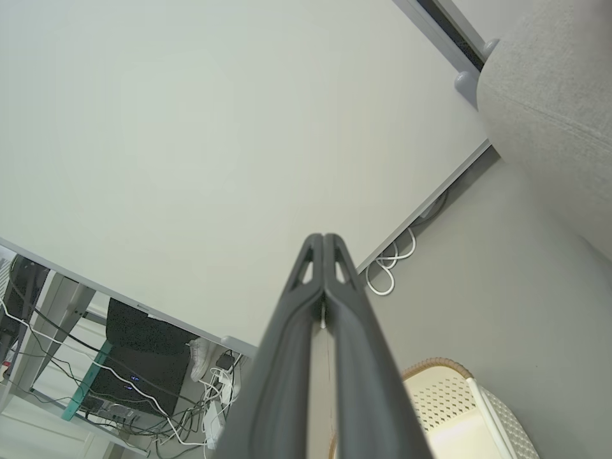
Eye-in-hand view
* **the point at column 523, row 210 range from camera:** 61.6 centimeters
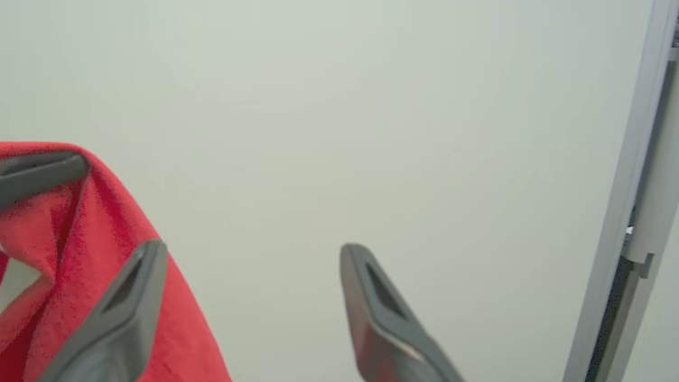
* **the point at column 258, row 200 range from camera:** 66.8 centimeters
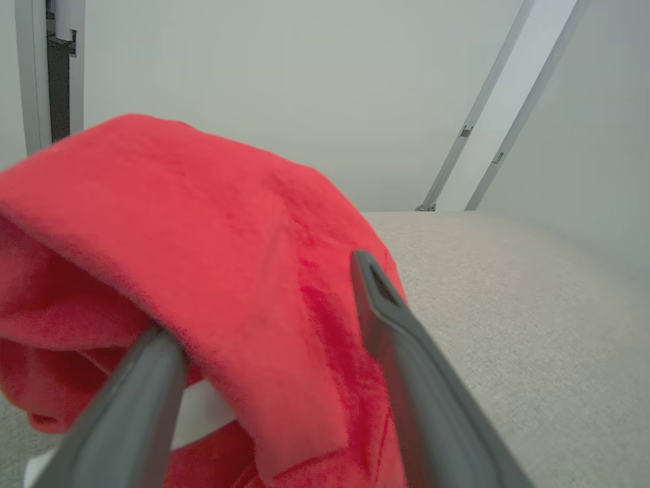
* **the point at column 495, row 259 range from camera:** 46.6 centimeters
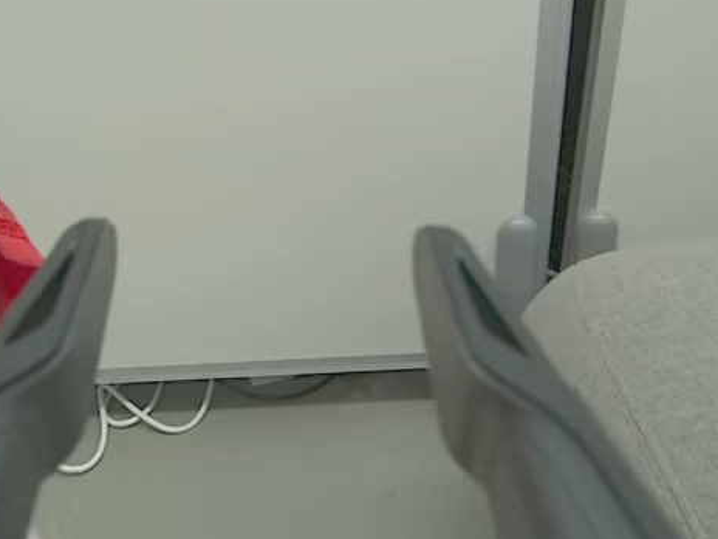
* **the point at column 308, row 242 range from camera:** 78.1 centimeters
